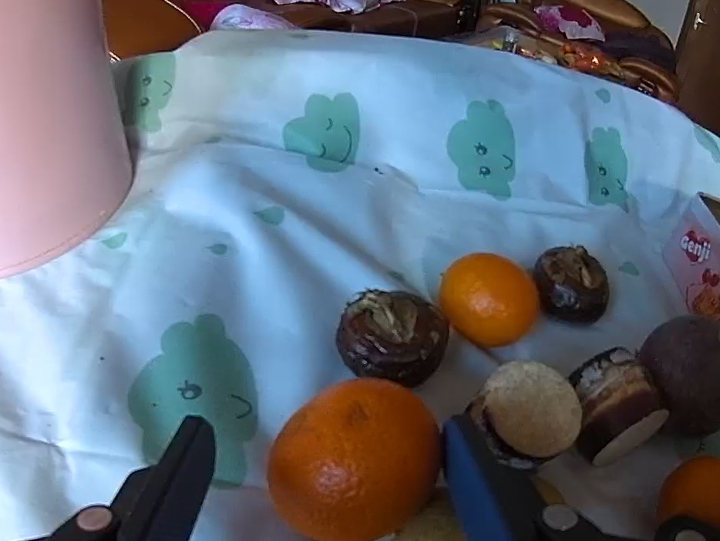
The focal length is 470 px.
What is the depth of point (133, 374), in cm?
15.3
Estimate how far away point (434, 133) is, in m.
0.26
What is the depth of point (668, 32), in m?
2.73
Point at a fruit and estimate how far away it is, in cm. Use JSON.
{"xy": [354, 462], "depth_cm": 10.2}
